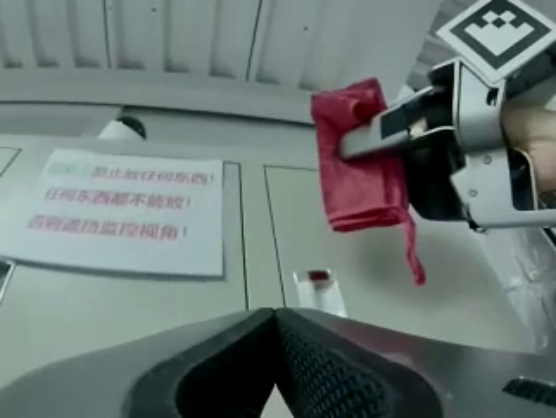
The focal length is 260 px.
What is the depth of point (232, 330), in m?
0.086
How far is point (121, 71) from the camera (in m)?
1.183
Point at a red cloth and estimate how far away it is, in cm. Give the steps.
Pixel: (366, 190)
Edge pixels: (323, 196), (404, 179)
Span in pixels = sqrt((404 - 323)**2 + (196 - 179)**2) = 83 px
Real span ~ 7.0 cm
Distance from the camera = focal length * real span / span in pixels = 260 * 7.0 / 83 = 21.9 cm
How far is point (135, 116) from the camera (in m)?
1.143
